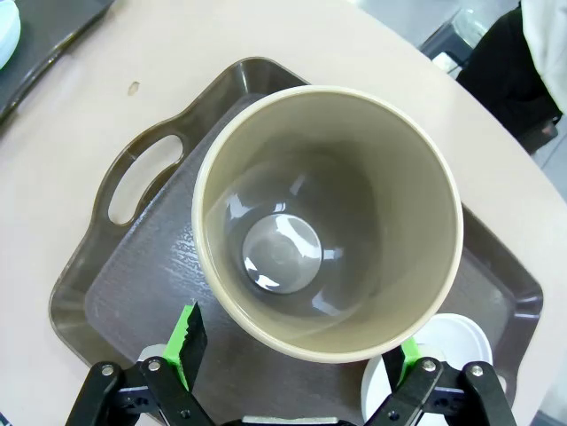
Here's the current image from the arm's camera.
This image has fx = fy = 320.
Say the depth of point 179,340. (in centimetres) Return JSON.
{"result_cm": 10.9}
what is distance of point 361,49 to the camera
(in centimetres) Return JSON.
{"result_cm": 29.8}
Figure out the depth difference between point 547,311 and the closer point 317,106
(in centimetres) Return JSON.
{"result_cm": 18.2}
